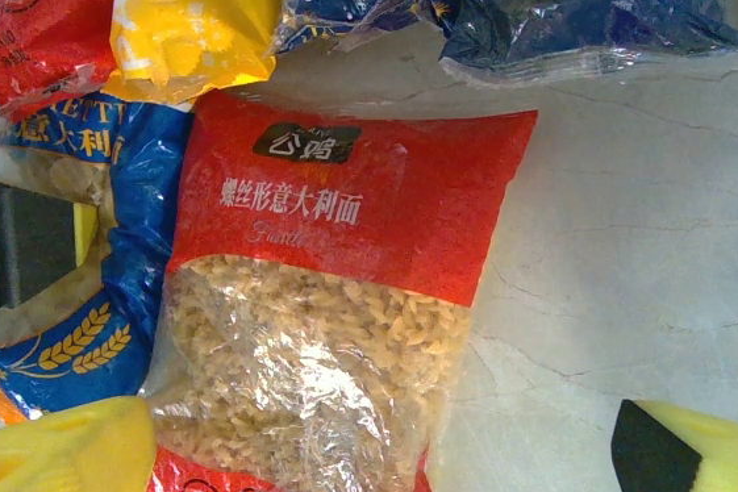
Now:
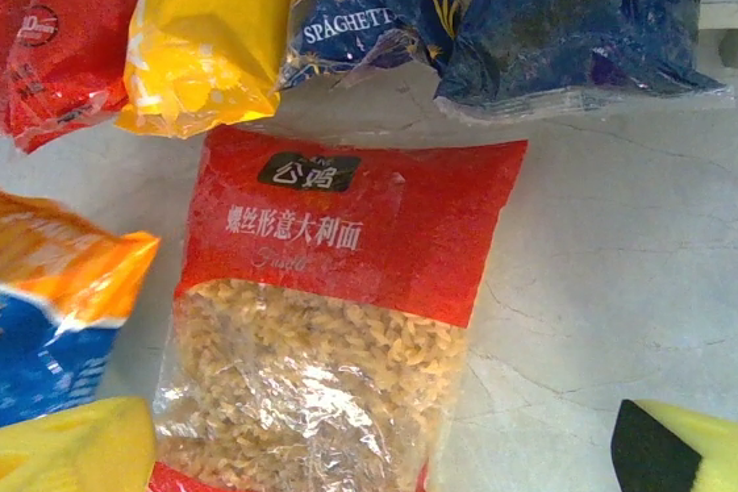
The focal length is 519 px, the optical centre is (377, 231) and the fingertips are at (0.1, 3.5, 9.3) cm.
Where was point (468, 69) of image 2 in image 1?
[477, 28]
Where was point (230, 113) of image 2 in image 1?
[223, 77]
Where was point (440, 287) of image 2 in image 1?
[443, 264]
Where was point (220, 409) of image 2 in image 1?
[214, 389]
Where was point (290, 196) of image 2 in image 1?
[286, 168]
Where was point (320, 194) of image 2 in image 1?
[318, 165]
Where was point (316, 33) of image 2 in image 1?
out of view
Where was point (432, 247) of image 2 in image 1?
[435, 223]
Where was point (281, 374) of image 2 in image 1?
[277, 353]
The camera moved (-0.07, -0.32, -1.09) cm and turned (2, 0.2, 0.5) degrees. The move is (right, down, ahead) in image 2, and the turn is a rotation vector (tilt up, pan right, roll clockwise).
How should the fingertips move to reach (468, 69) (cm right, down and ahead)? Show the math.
Same point in image 1: (477, 28)
Lens distortion: small
Without the rotation = (477, 28) rotated by (-2, -0.2, -0.5) degrees = (472, 48)
Disparity in y = 48 - 69 = -21 px
Pixels from centre = 48 - 231 = -183 px
Depth = (focal length × move down - pixels from centre × move ahead) / disparity = (519 × (-0.32) - (-183) × (-1.09)) / (-21) = (-166.08 - 199.47) / (-21) = -365.55 / (-21) = 17.4 cm
Right of the camera = (x - centre x) × depth / focal length = (468 - 377) × 17.4 / 519 = 3.1 cm
Down from the camera = (y - centre y) × depth / focal length = (69 - 231) × 17.4 / 519 = -5.4 cm
From the fingertips = (right, down, depth) - fingertips = (3.1, -5.4, 17.4) - (0.1, 3.5, 9.3) = (3.0, -8.9, 8.1) cm
Would closing now pinch that exact spot? no
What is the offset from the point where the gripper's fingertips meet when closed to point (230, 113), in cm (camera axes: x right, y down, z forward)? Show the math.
Same point in image 1: (223, 77)
Lens distortion: small
Without the rotation = (223, 77) rotated by (-2, -0.2, -0.5) degrees = (221, 98)
Disparity in y = 98 - 113 = -15 px
Pixels from centre = 98 - 231 = -133 px
Depth = (focal length × move down - pixels from centre × move ahead) / disparity = (519 × (-0.32) - (-133) × (-1.09)) / (-15) = (-166.08 - 144.97) / (-15) = -311.05 / (-15) = 20.7 cm
Right of the camera = (x - centre x) × depth / focal length = (230 - 377) × 20.7 / 519 = -5.9 cm
Down from the camera = (y - centre y) × depth / focal length = (113 - 231) × 20.7 / 519 = -4.7 cm
From the fingertips = (right, down, depth) - fingertips = (-5.9, -4.7, 20.7) - (0.1, 3.5, 9.3) = (-6.0, -8.2, 11.4) cm
Would closing now pinch that exact spot? no
